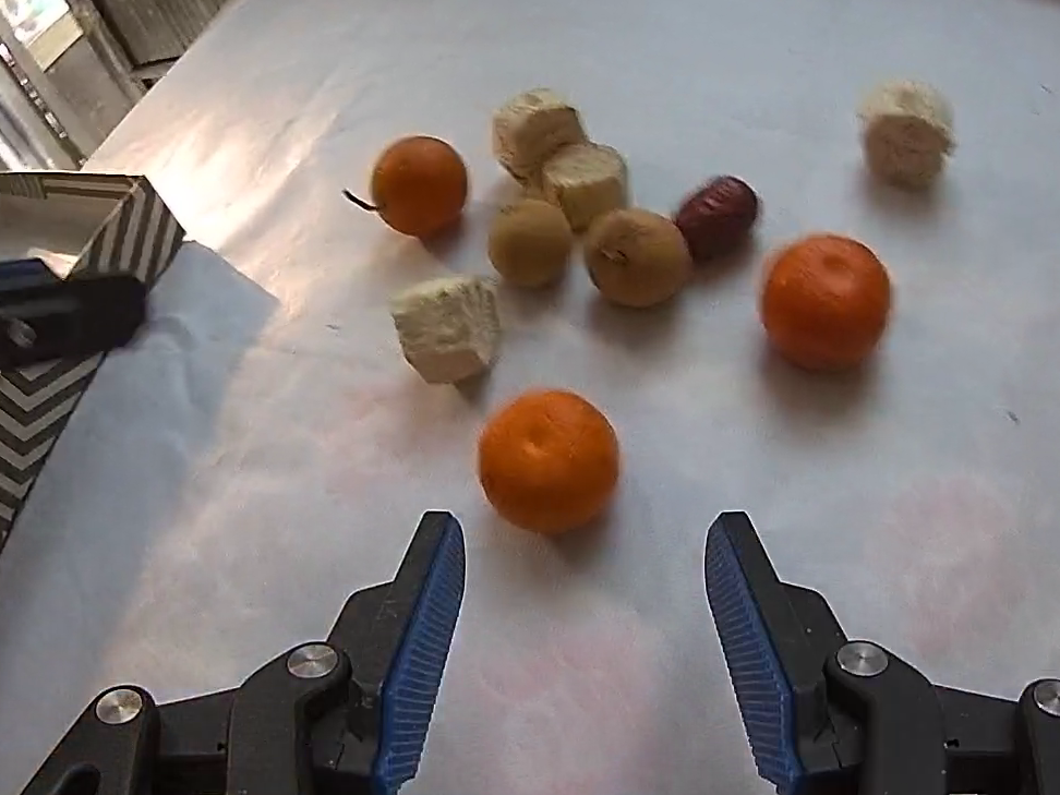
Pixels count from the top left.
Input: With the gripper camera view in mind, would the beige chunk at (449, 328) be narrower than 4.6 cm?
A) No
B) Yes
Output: B
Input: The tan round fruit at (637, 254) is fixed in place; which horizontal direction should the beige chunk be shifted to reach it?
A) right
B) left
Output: A
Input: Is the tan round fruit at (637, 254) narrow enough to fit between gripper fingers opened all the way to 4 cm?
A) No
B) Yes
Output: B
